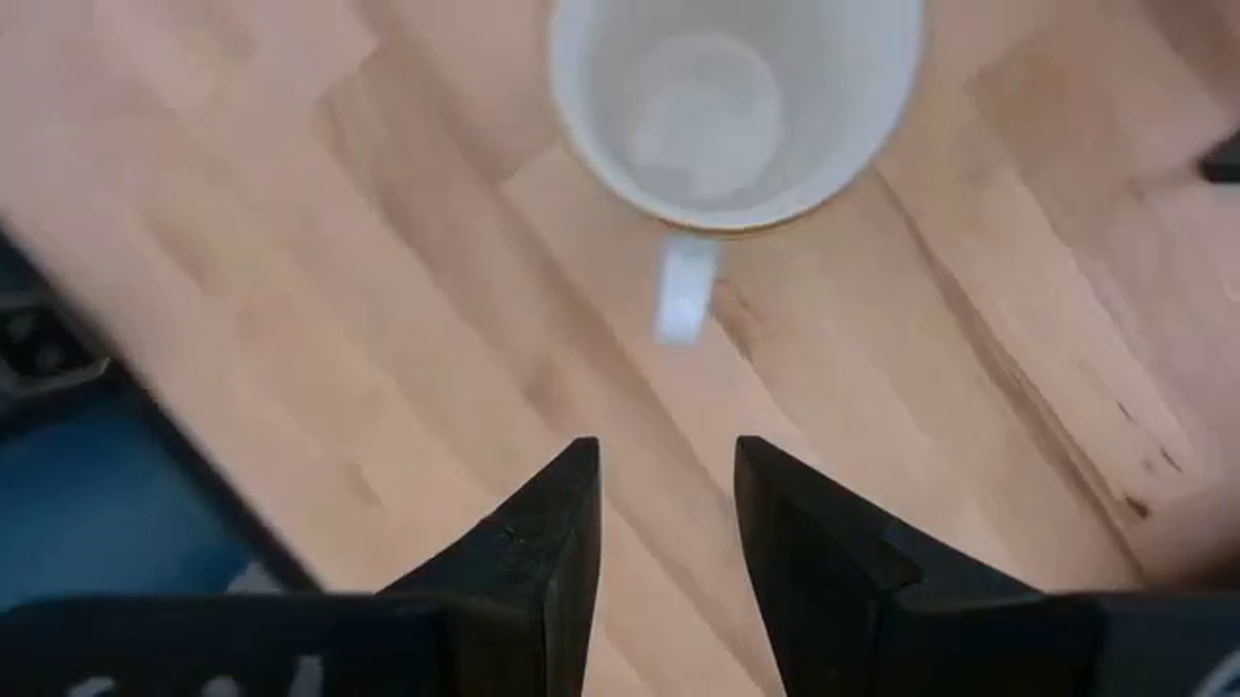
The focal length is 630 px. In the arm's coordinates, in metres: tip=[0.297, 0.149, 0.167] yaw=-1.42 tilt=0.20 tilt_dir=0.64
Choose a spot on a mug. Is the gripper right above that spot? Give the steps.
Mug: pixel (733, 97)
Spot straight below the gripper: (676, 319)
Offset right in the image ≈ 0.023 m
Offset up in the image ≈ 0.096 m
Image right, in the arm's axes = (cos(yaw), sin(yaw)) = (cos(-1.42), sin(-1.42)) = (0.150, -0.989)
Image up, in the arm's axes = (-sin(yaw), cos(yaw)) = (0.989, 0.150)
Move = offset right × image right + offset up × image up = 0.023 × (0.150, -0.989) + 0.096 × (0.989, 0.150) = (0.098, -0.008) m
Goal = tip + move = (0.297, 0.149) + (0.098, -0.008) = (0.395, 0.141) m
Distance to move = √(0.098² + (-0.008)²) = 0.098 m
Lined up (within 0.02 m)? 0.098 ≥ 0.02, so no
